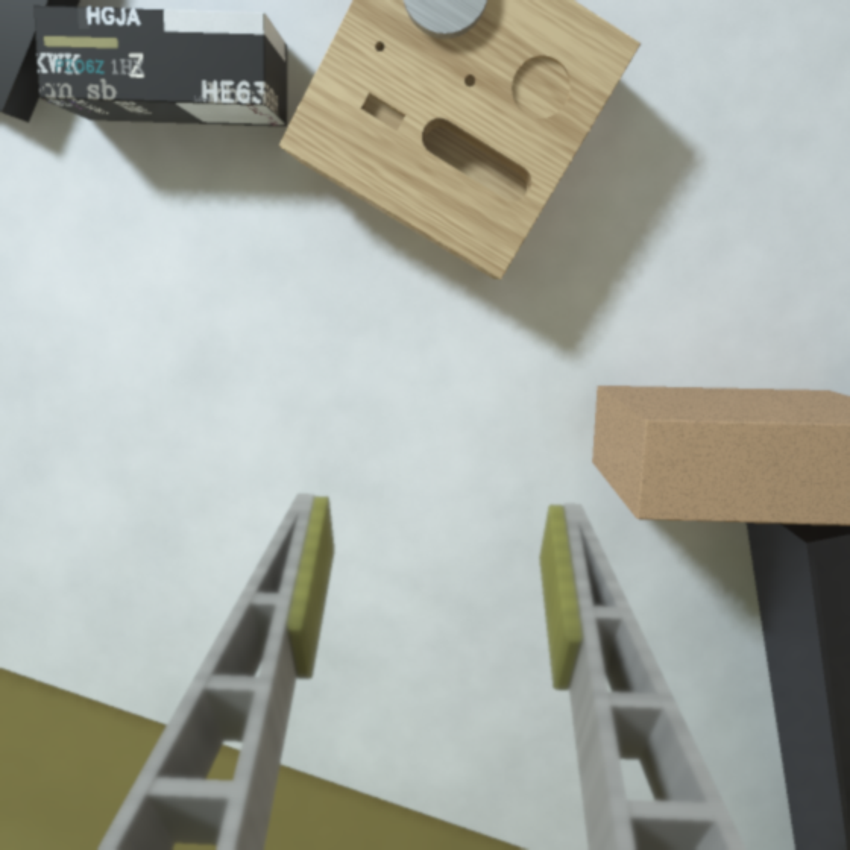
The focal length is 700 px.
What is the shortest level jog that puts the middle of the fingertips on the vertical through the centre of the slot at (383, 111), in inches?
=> 5 inches
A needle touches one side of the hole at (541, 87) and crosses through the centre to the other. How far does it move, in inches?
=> 1 inch
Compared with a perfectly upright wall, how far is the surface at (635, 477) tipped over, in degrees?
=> 2 degrees
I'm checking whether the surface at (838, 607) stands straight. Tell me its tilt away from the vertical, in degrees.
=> 90 degrees
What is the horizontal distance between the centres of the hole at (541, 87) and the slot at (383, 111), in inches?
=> 3 inches
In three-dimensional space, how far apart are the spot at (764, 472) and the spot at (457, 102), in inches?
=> 8 inches
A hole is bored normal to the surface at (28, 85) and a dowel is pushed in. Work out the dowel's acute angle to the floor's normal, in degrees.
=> 90 degrees
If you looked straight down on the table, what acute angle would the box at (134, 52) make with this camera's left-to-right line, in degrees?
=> 2 degrees
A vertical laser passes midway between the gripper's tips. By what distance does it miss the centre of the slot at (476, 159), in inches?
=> 4 inches
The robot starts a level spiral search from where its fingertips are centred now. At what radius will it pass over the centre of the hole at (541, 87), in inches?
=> 5 inches
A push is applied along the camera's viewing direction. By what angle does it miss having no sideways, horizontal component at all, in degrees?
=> 12 degrees
